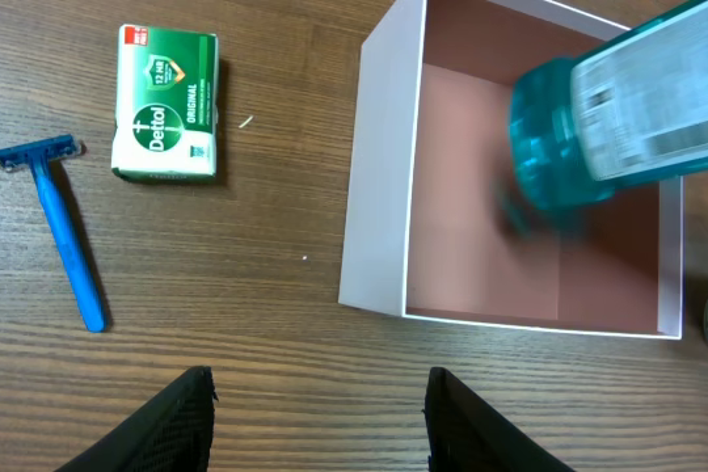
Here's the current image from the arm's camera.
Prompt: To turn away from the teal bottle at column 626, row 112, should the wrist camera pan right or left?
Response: left

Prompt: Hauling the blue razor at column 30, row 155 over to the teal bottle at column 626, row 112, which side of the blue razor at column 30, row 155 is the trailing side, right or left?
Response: left

